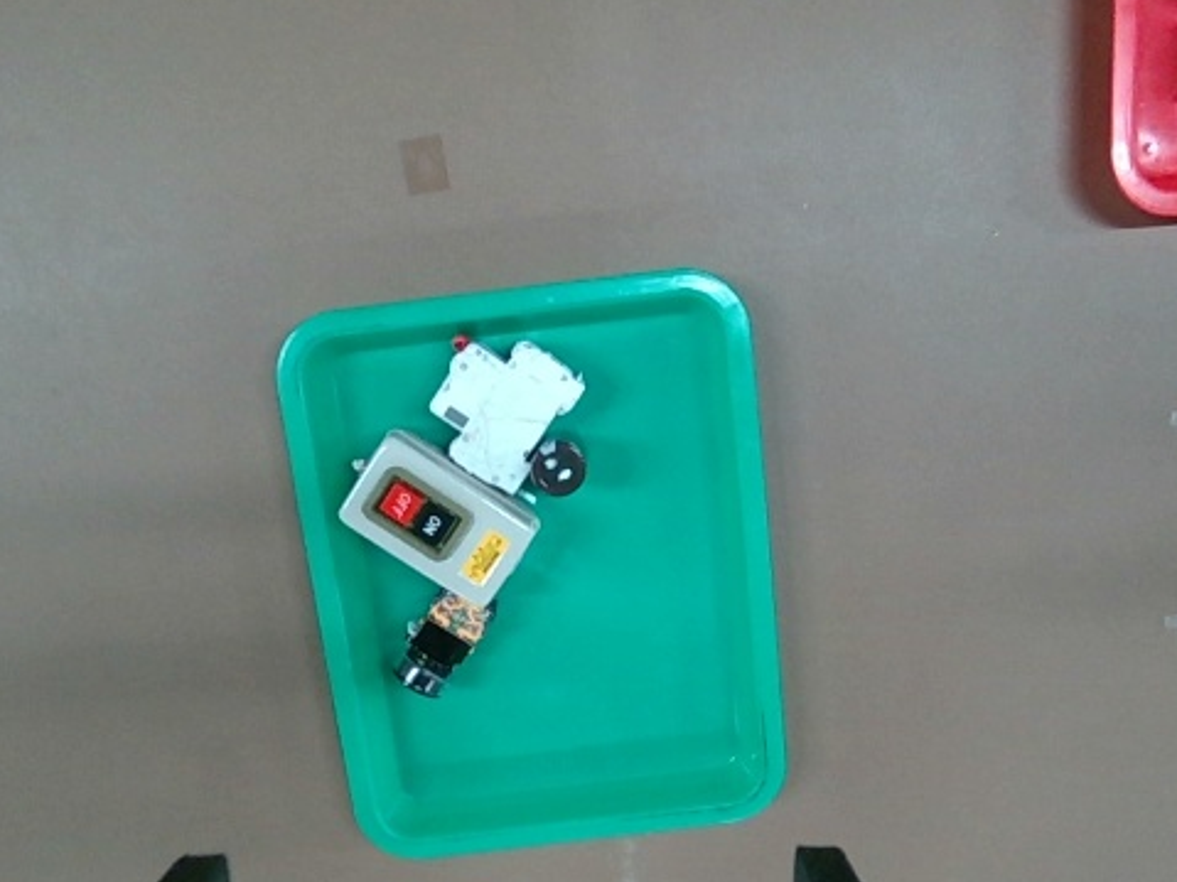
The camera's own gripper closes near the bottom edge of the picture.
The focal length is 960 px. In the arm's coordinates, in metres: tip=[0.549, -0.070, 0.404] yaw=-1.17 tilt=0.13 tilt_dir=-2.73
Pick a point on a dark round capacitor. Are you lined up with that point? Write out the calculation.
Dark round capacitor: at (556, 460)
Where the gripper would land: (556, 482)
Gap right in the picture ≈ 0.000 m
Gap up in the picture ≈ 0.012 m
Picture right, in the arm's axes = (cos(yaw), sin(yaw)) = (cos(-1.17), sin(-1.17)) = (0.390, -0.921)
Picture up, in the arm's axes = (-sin(yaw), cos(yaw)) = (0.921, 0.390)
Move = gap right × picture right + gap up × picture up = 0.000 × (0.390, -0.921) + 0.012 × (0.921, 0.390) = (0.011, 0.005) m
Target = tip + move = (0.549, -0.070) + (0.011, 0.005) = (0.560, -0.065) m
Distance to move = √(0.011² + 0.005²) = 0.012 m
Lined up (within 0.02 m)? 0.012 < 0.02, so yes
